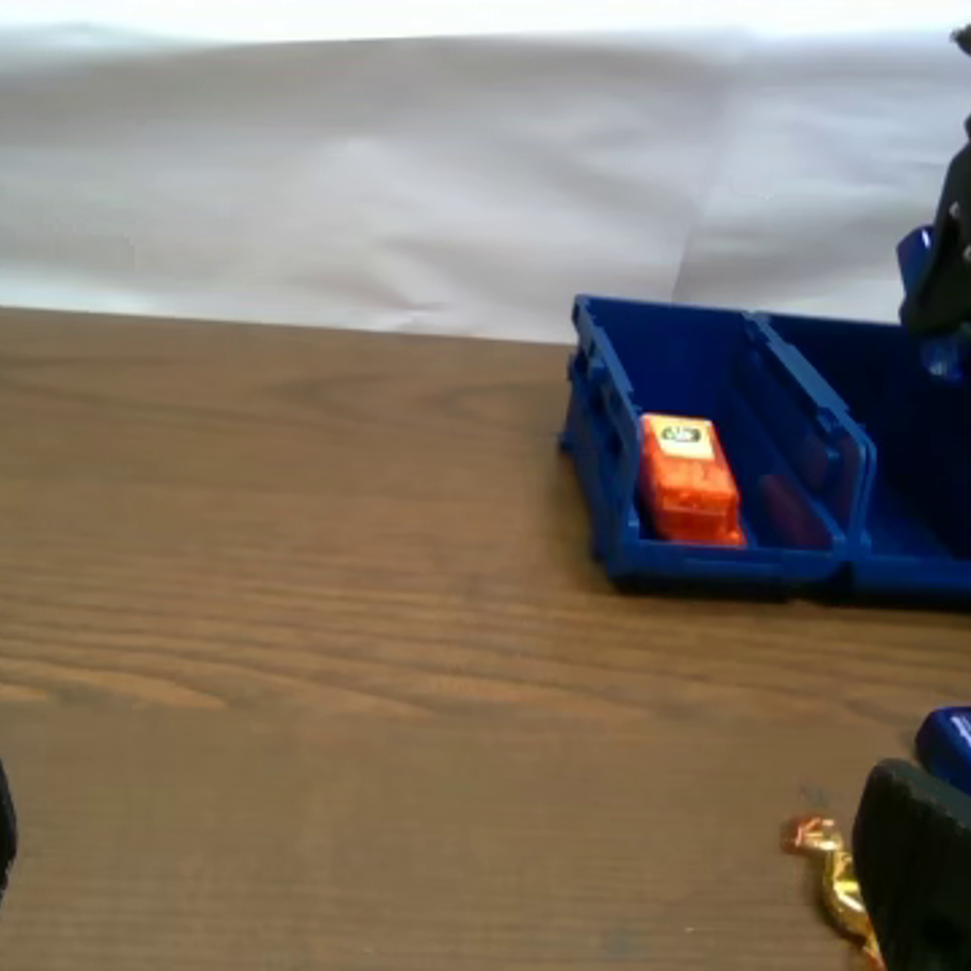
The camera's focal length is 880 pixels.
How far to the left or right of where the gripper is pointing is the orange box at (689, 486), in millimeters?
Right: 104 millimeters
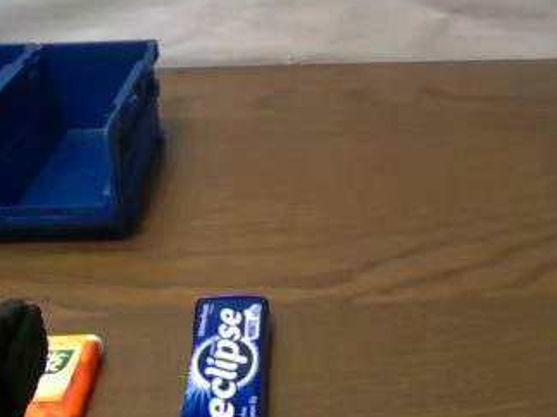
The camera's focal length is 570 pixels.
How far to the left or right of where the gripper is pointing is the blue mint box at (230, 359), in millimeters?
Left: 41 millimeters
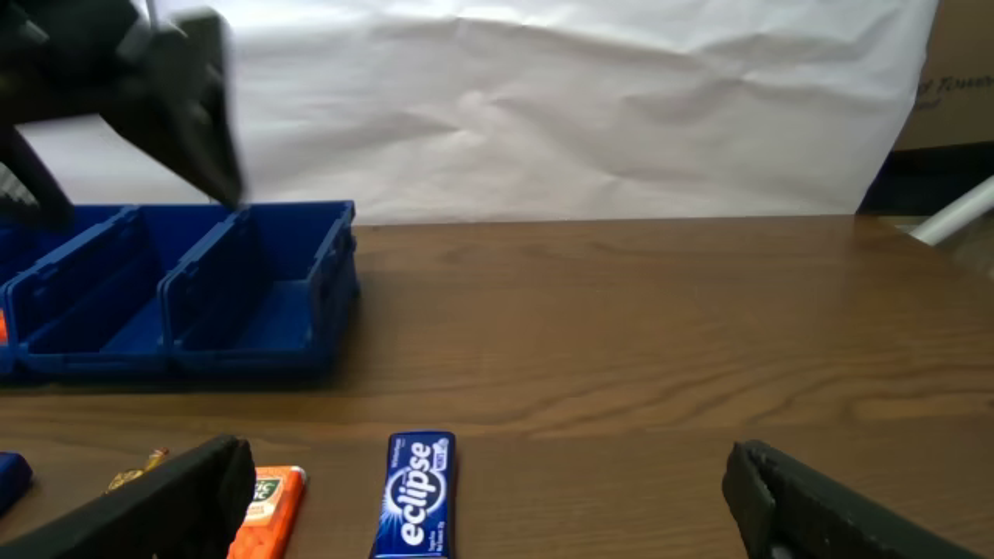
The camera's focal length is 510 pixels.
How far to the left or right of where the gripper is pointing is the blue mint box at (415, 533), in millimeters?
Left: 40 millimeters
